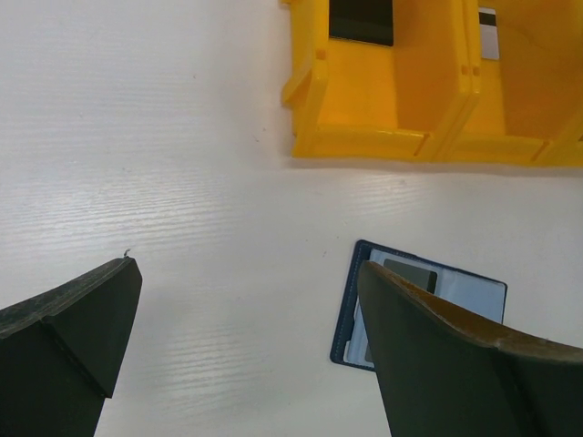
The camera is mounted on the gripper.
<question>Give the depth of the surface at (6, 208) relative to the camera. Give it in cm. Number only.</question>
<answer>25.5</answer>
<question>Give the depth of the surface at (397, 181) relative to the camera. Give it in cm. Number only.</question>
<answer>35.8</answer>
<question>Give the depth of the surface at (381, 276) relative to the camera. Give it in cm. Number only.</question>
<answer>12.4</answer>
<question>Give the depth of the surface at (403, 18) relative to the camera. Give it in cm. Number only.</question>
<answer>36.2</answer>
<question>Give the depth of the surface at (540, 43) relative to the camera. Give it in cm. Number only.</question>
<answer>37.1</answer>
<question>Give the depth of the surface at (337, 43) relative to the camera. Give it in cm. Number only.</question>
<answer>35.2</answer>
